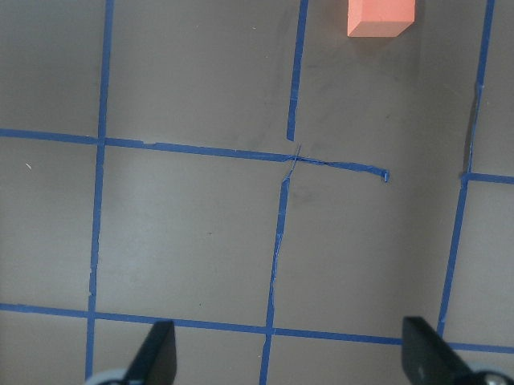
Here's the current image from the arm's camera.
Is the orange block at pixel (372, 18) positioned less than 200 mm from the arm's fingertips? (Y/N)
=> N
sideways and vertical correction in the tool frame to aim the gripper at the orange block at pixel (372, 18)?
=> 112 mm right, 226 mm up
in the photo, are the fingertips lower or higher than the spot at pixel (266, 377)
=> higher
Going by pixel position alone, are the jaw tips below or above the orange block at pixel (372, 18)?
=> below
